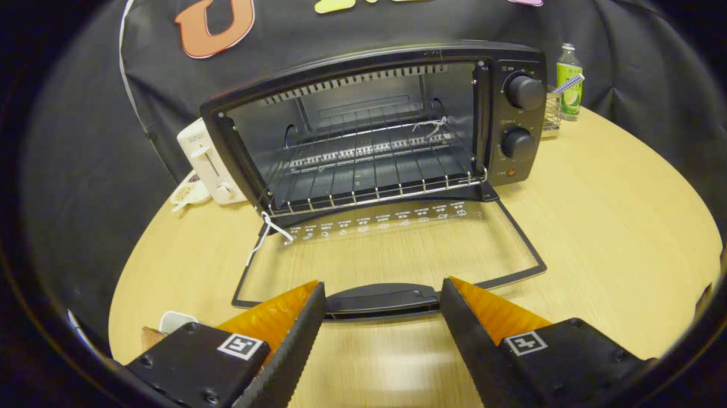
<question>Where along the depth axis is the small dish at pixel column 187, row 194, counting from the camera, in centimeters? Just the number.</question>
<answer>40.6</answer>
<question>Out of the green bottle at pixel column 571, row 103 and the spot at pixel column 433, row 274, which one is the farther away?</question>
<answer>green bottle at pixel column 571, row 103</answer>
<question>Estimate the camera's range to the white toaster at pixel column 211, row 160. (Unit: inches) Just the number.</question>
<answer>11.4</answer>
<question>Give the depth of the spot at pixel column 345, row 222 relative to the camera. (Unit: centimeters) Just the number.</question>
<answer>28.4</answer>
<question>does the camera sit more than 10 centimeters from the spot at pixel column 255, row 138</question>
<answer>yep</answer>
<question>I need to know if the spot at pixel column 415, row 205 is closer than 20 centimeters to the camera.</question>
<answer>nope</answer>
